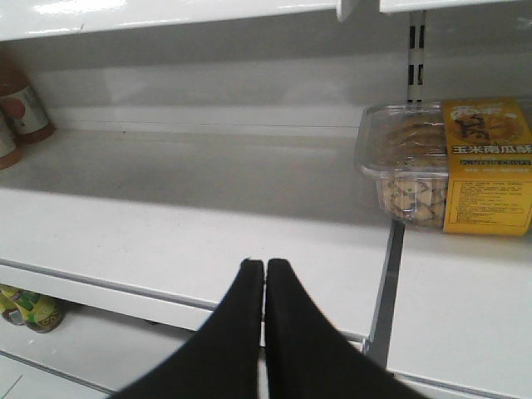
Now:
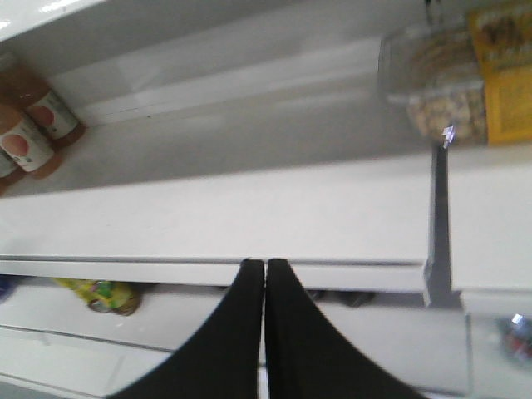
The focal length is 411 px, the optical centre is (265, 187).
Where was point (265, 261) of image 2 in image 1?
[208, 305]
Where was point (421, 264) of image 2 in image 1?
[361, 341]
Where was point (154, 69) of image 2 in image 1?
[140, 88]
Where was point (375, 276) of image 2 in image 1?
hidden
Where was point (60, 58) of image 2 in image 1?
[47, 56]
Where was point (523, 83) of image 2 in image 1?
[485, 181]
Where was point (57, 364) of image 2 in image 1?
out of view
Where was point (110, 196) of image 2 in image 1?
[62, 205]
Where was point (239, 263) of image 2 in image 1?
[181, 301]
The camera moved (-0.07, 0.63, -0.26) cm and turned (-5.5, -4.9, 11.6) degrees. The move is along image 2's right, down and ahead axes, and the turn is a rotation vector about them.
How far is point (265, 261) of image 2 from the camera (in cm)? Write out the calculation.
Match in image 1: (208, 305)
Lens distortion: small
Without the rotation = (208, 305) rotated by (5.5, 4.9, -11.6) degrees = (264, 268)
Parallax in y = 268 - 261 = 7 px, too small to triangulate
Depth by eye ≈ 41.8 cm
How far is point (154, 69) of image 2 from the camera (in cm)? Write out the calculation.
Match in image 1: (140, 88)
Lens distortion: small
Without the rotation = (140, 88) rotated by (5.5, 4.9, -11.6) degrees = (154, 72)
Parallax in y = 72 - 69 = 3 px, too small to triangulate
Depth by eye ≈ 73.5 cm
